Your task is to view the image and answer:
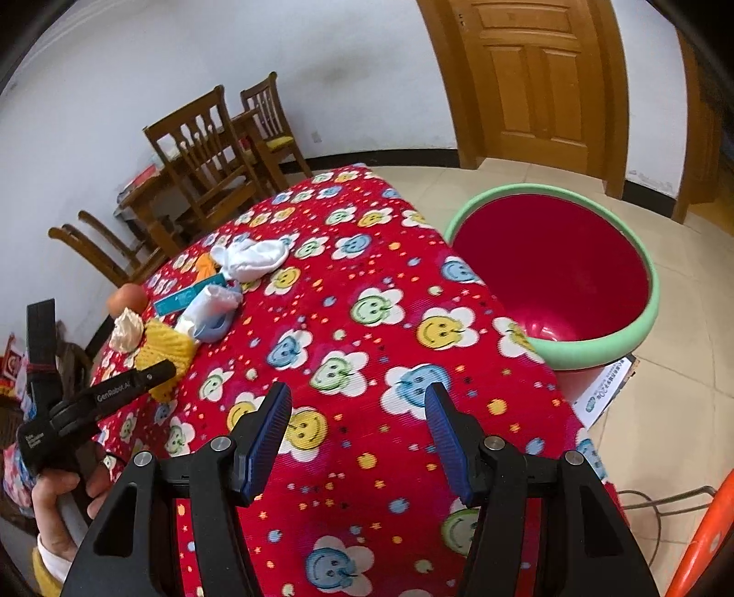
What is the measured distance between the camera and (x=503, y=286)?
38.7cm

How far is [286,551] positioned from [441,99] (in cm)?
175.5

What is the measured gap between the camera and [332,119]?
1.666 m

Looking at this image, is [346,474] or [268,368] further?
[268,368]

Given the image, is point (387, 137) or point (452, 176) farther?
point (387, 137)

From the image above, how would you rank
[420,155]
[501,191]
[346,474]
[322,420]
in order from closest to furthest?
[346,474] < [322,420] < [501,191] < [420,155]

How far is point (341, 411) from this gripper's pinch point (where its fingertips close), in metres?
0.039

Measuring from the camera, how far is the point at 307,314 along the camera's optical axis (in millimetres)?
224

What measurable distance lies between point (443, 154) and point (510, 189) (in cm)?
146.4

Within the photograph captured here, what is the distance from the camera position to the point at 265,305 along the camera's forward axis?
25.2 centimetres

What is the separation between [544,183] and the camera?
115.7cm

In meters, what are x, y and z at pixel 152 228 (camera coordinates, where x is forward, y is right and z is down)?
(0.968, -0.924, -0.384)

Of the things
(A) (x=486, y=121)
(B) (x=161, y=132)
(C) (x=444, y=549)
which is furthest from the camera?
(A) (x=486, y=121)

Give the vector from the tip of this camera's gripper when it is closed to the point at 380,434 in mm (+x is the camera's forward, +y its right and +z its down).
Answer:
(16, 10, 28)

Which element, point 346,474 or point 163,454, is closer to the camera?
point 346,474

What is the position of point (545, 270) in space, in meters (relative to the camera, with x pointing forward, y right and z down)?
(0.347, 0.268, -0.064)

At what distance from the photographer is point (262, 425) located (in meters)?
0.080

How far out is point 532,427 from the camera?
0.115 metres

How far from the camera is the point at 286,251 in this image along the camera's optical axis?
29.0 cm

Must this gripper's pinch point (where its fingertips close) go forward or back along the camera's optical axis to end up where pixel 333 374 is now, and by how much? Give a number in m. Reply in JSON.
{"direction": "forward", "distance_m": 0.049}

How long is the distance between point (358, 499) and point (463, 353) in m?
0.101

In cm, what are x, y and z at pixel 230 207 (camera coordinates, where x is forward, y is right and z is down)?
(117.7, -61.9, -50.7)

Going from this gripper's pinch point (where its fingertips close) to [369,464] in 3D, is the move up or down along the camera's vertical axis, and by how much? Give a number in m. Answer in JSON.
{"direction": "down", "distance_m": 0.043}

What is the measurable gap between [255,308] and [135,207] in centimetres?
114.3

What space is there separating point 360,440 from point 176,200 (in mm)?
2457

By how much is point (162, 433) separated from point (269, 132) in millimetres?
1994

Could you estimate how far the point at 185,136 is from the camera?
0.860 m
